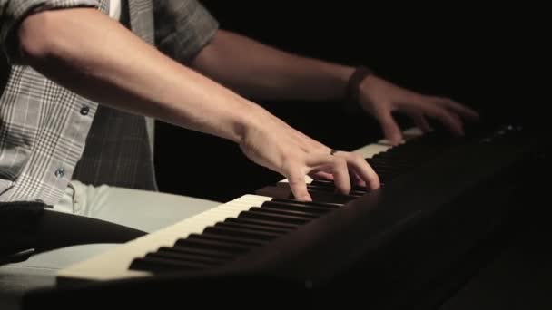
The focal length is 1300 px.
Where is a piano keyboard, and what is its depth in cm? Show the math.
Pixel: (223, 228)
Endpoints: (60, 277), (425, 152)
Apparent span = sqrt((425 - 60)**2 + (277 - 152)**2) = 386 px
True span ~ 68.0 cm
Depth = focal length * true span / apparent span = 1300 * 68.0 / 386 = 229.0 cm
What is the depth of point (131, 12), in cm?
332.8
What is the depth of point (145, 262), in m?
2.147
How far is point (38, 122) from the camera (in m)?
2.986
